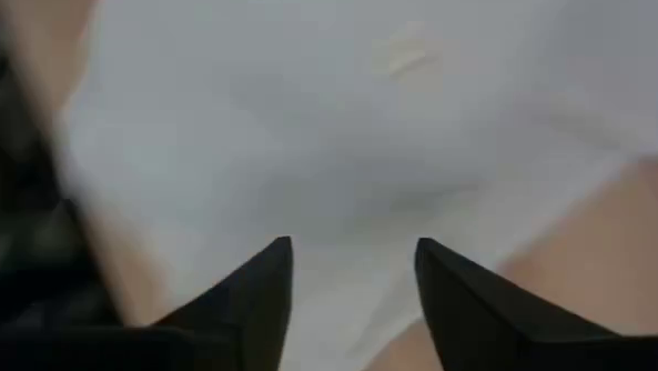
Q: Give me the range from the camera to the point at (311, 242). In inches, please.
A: 8.6
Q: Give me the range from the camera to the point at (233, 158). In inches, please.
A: 9.0
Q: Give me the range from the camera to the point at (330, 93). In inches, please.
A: 8.2
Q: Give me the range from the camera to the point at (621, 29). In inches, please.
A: 6.6
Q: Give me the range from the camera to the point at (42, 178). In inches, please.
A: 9.5
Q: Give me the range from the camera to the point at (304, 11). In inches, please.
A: 8.2
